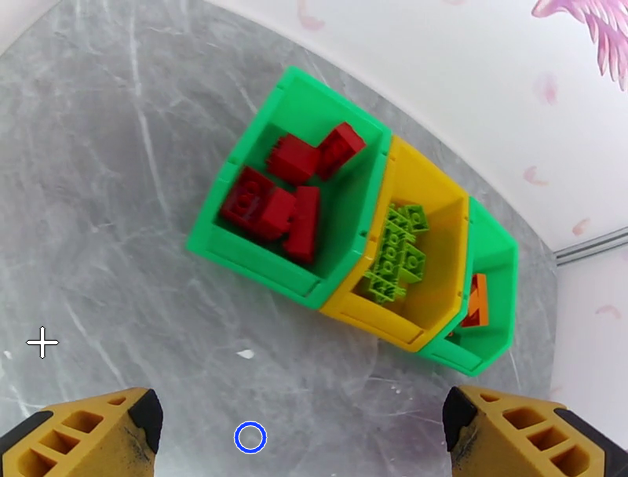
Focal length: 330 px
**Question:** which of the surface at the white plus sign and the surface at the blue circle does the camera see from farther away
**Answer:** The surface at the blue circle

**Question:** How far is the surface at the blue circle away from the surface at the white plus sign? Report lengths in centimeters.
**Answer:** 19.7 cm

